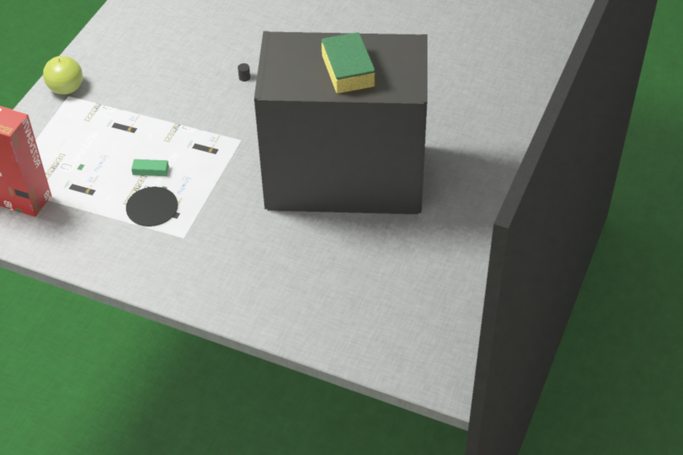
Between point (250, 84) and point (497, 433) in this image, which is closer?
point (497, 433)

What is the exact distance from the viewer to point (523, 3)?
262.1 cm

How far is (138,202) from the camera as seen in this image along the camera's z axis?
2.252 meters

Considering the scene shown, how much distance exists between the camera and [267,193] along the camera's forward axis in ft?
7.225

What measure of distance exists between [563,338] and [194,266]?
120.7 centimetres

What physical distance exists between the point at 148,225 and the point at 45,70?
0.440 meters

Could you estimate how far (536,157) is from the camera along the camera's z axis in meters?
1.628

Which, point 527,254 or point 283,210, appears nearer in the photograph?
point 527,254

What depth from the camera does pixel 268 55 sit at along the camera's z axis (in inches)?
82.70

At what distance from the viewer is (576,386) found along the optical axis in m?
2.924

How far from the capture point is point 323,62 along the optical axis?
2085 mm

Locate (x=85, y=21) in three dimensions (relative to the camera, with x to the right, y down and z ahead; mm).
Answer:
(-821, -659, 3851)

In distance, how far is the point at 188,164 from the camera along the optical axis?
232.0 centimetres

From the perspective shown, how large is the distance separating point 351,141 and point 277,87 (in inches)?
6.27

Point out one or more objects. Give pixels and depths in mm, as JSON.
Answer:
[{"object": "coaster", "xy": [151, 206], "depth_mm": 2245}, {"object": "cap", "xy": [244, 72], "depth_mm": 2452}]

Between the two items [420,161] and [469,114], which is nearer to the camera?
[420,161]

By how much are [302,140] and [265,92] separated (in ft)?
0.370

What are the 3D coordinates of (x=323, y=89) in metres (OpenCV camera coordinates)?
(-0.031, -0.235, 2.042)
